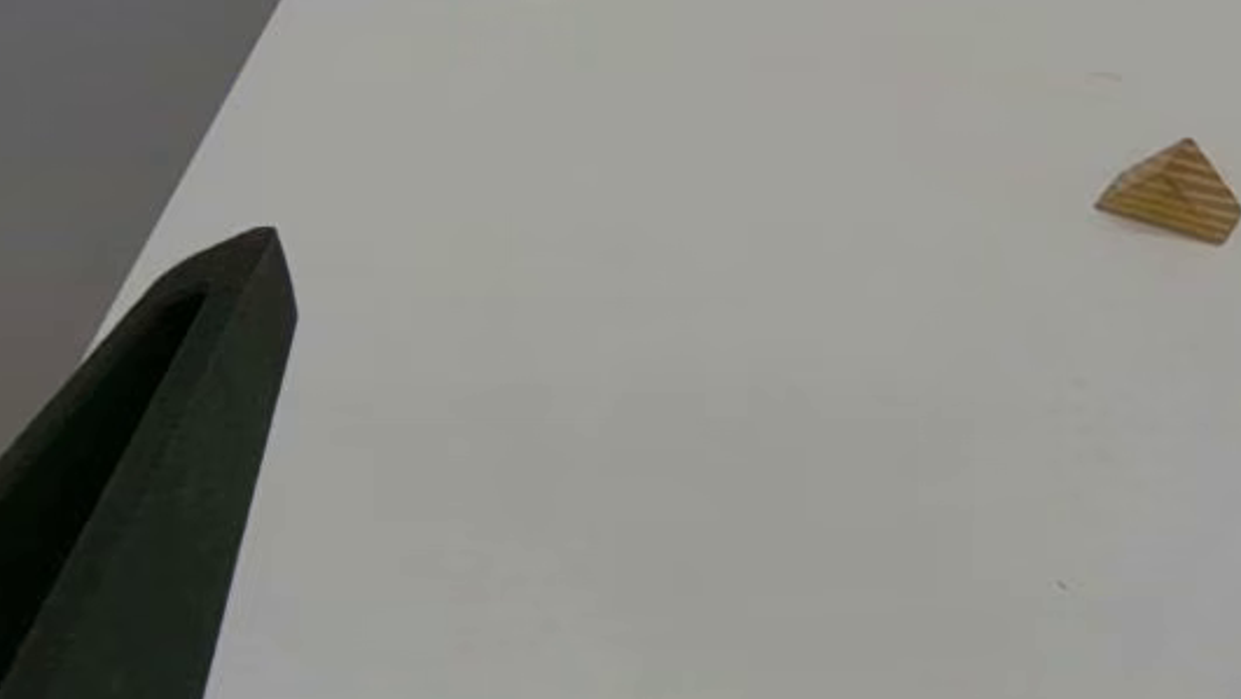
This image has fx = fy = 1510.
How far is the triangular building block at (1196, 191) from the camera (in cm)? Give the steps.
True span: about 4.1 cm
Edges: (1126, 171), (1238, 203)
Span in the image = sqrt((1238 - 1126)^2 + (203 - 171)^2) = 116 px
Distance from the camera = focal length * true span / span in the image = 1510 * 4.1 / 116 = 53.4 cm
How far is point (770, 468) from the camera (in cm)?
45.0
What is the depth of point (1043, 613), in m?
0.407
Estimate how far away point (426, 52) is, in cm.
64.2
